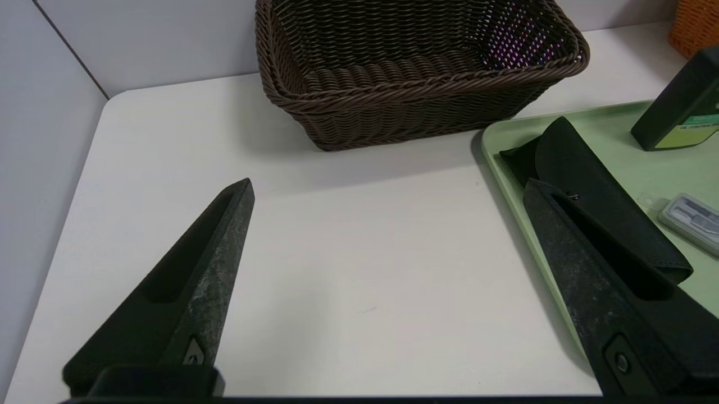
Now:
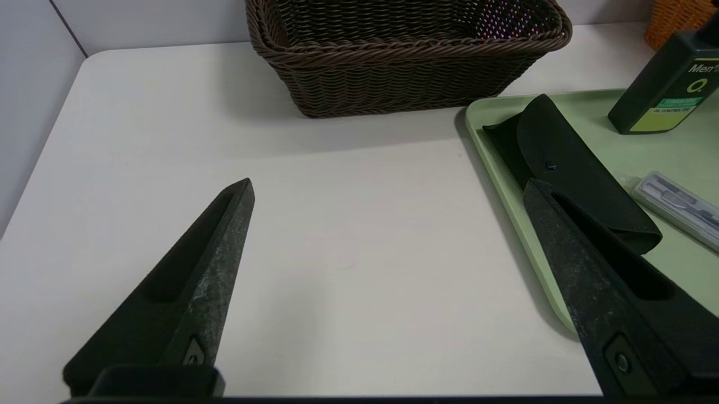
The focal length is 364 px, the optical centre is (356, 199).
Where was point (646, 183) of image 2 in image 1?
[674, 207]
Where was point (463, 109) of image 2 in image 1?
[479, 132]
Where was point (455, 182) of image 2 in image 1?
[474, 213]
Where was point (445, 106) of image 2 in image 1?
[460, 131]
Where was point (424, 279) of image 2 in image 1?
[447, 319]
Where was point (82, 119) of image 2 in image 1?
[106, 164]
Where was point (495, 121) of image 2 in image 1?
[513, 145]
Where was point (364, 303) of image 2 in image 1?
[387, 346]
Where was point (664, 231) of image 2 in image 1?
[696, 263]
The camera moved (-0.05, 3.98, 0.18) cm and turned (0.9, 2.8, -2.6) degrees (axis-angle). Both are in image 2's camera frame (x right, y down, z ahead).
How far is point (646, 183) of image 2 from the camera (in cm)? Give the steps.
In image 1: (674, 207)
Lens distortion: small
With the camera's turn undone = (674, 207) rotated by (-0.9, -2.8, 2.6) degrees = (643, 226)
Shift in y = 226 - 183 = 43 px
Pixels from centre = 226 - 199 = 27 px
Depth = (focal length × move down - pixels from centre × move ahead) / shift = (364 × 3.98 - 27 × 0.18) / 43 = (1448.72 - 4.86) / 43 = 1443.86 / 43 = 33.6 cm
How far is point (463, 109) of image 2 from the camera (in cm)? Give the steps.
In image 1: (479, 132)
Lens distortion: small
With the camera's turn undone = (479, 132) rotated by (-0.9, -2.8, 2.6) degrees = (462, 144)
Shift in y = 144 - 109 = 35 px
Pixels from centre = 144 - 199 = -55 px
Depth = (focal length × move down - pixels from centre × move ahead) / shift = (364 × 3.98 - (-55) × 0.18) / 35 = (1448.72 - (-9.9)) / 35 = 1458.62 / 35 = 41.7 cm
